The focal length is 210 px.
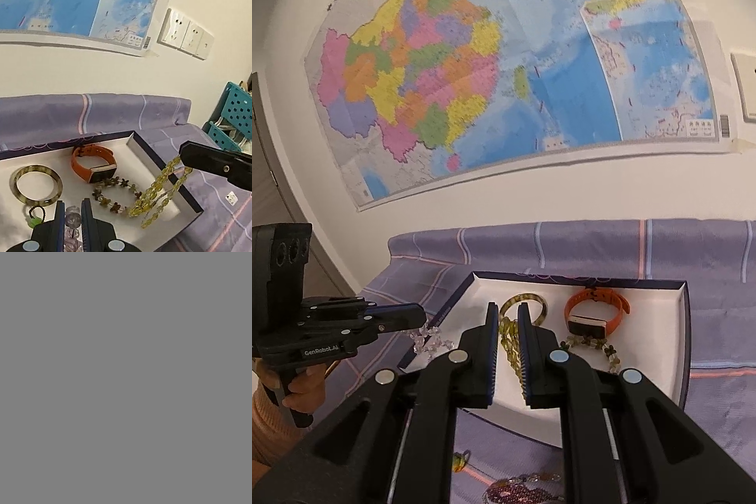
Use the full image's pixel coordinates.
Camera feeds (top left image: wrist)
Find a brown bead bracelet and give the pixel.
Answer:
(114, 196)

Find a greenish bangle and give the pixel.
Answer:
[36, 184]

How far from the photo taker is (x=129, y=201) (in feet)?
0.91

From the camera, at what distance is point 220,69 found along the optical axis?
0.73 metres

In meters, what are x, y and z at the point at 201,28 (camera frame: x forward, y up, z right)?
(0.507, 0.270, 0.224)

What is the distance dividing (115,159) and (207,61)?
503mm

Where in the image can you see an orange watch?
(93,162)

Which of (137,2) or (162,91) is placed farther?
(162,91)

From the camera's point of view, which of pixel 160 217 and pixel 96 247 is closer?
pixel 96 247

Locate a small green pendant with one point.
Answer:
(35,219)

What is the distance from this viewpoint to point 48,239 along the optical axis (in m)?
0.07

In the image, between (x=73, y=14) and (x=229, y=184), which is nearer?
(x=73, y=14)

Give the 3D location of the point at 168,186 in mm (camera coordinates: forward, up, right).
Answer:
(324, -96, 74)

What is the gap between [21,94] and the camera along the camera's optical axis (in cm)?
30.6

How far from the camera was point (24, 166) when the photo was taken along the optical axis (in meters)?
0.24

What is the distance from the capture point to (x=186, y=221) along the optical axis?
28.7cm

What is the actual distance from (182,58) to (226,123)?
0.53 m

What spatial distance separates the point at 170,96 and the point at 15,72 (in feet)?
1.46

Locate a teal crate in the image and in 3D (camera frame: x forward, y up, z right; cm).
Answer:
(239, 121), at (85.9, 3.8, 53.3)

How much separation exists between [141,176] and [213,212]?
0.512 ft

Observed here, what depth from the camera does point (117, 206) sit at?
25.1cm

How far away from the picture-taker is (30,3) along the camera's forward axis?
0.23 metres

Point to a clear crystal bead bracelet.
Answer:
[73,222]
